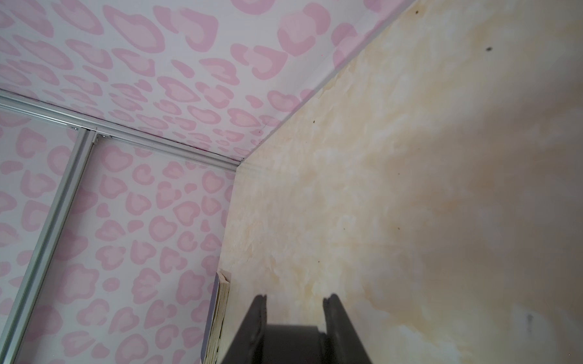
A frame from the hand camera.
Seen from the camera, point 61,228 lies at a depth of 53 centimeters.
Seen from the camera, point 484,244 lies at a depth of 11 centimeters.
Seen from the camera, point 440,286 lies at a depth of 12 centimeters.
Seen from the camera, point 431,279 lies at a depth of 12 centimeters.
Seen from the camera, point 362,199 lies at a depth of 19 centimeters.
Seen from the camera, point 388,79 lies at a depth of 19 centimeters.
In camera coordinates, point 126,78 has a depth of 41 centimeters.
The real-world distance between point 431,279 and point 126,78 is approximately 54 centimeters.
